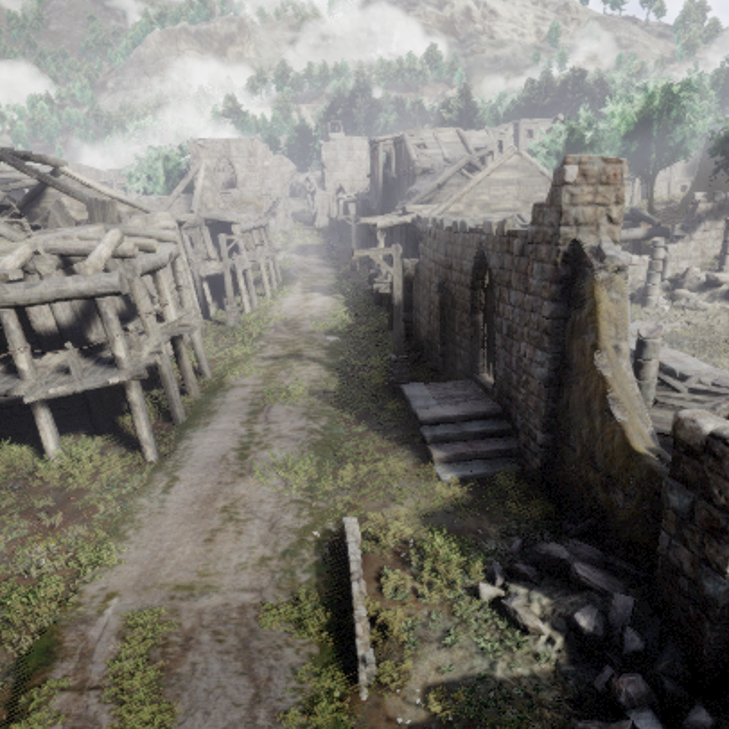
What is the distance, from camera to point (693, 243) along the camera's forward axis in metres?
27.5

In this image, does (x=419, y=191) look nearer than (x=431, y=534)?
No

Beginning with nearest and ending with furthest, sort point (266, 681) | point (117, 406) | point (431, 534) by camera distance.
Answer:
point (266, 681) < point (431, 534) < point (117, 406)

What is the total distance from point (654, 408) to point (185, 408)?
1405 cm

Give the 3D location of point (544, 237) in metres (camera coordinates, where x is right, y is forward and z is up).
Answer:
(3.68, 11.92, 2.52)

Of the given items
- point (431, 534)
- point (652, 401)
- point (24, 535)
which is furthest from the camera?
point (652, 401)

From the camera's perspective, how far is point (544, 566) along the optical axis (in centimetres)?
990

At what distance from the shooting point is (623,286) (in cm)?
1064

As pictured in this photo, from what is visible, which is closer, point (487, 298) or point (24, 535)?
point (24, 535)

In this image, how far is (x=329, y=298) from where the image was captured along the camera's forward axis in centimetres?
3821

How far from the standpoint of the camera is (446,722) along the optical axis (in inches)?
298

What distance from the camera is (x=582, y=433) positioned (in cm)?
1122

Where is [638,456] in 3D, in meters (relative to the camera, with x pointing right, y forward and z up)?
(4.60, 9.42, -1.57)

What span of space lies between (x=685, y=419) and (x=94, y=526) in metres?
11.8

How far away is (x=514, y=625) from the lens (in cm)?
910

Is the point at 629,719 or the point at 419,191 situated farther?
the point at 419,191

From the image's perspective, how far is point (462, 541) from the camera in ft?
36.0

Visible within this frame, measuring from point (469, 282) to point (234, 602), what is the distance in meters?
11.8

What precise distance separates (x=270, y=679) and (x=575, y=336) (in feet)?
27.2

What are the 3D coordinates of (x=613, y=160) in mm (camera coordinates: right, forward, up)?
(4657, 11083, 3753)

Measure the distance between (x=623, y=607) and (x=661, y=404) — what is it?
680 cm

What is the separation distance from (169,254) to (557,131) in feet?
101

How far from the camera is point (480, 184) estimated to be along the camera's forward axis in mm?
30137
